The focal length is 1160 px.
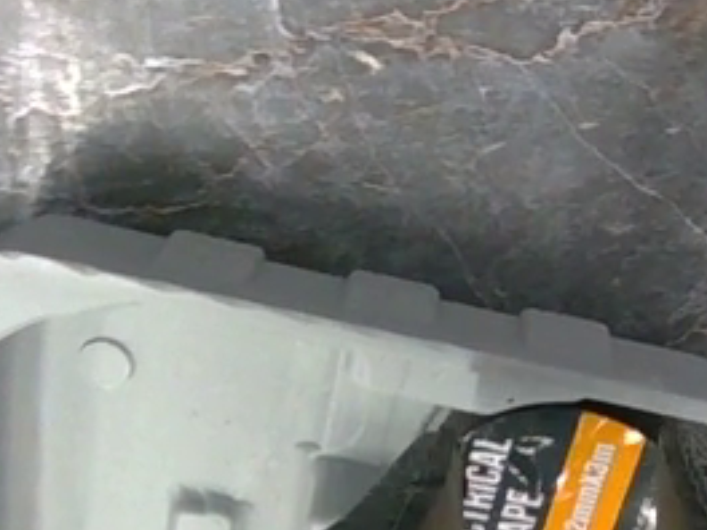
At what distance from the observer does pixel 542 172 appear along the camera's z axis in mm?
167

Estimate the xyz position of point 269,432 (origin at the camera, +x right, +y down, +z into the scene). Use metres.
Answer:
(-0.013, 0.027, 0.190)

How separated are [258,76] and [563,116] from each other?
0.043 m

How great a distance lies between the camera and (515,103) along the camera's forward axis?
0.163 m

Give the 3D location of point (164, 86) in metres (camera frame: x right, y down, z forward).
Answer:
(-0.025, -0.025, 0.170)

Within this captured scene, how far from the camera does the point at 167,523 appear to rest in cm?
20.1

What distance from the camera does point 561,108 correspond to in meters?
0.162

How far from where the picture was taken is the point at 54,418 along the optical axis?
19.5 cm

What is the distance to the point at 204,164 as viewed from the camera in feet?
0.572

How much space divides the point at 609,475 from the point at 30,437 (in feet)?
0.305

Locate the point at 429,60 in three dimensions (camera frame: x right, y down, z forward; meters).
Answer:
(0.011, -0.028, 0.162)

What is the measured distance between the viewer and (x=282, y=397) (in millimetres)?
187

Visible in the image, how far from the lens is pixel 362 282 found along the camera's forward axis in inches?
6.63

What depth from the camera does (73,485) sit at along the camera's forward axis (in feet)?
0.657

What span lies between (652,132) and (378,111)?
3.9 cm
